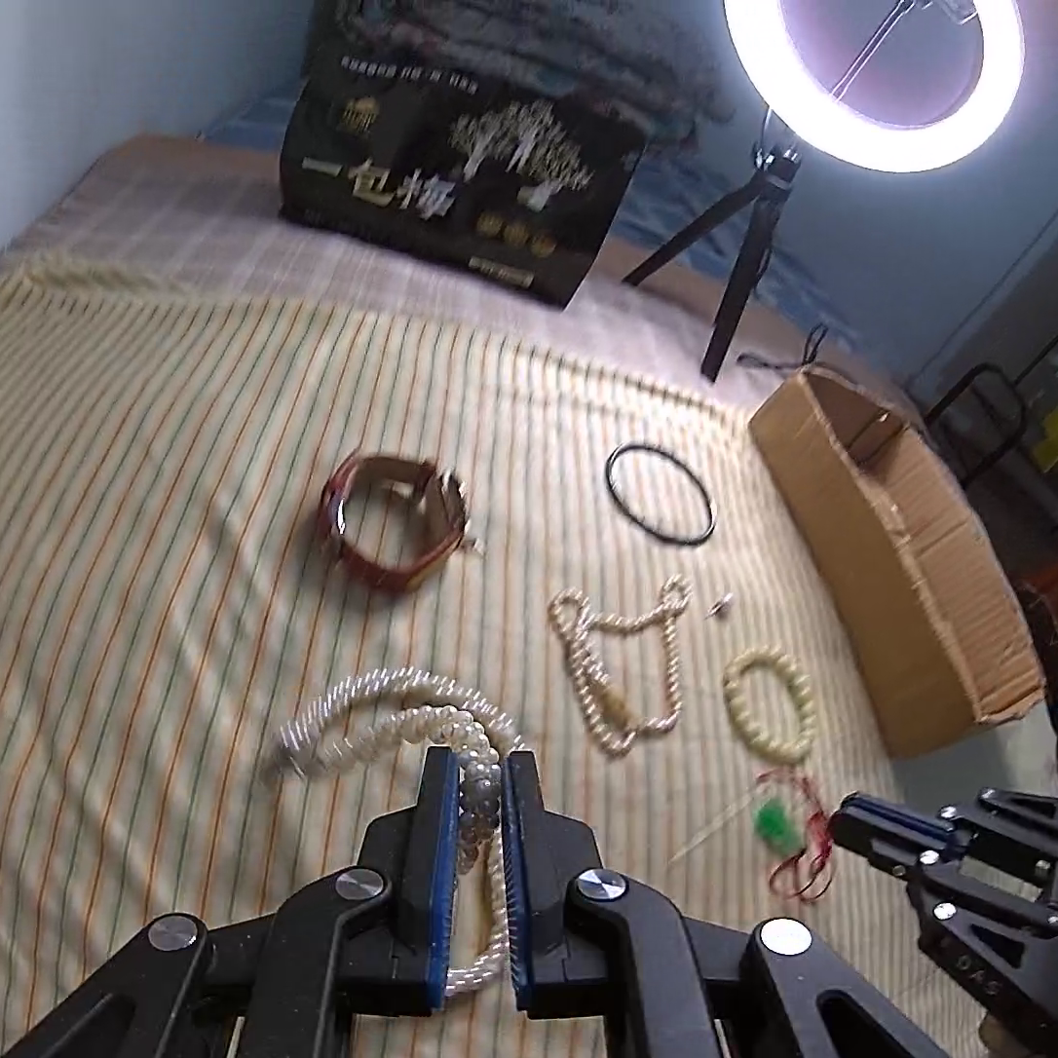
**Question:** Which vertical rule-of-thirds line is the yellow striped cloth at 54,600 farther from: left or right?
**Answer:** right

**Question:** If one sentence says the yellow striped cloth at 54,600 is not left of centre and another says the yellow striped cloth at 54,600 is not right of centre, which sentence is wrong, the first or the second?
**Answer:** the first

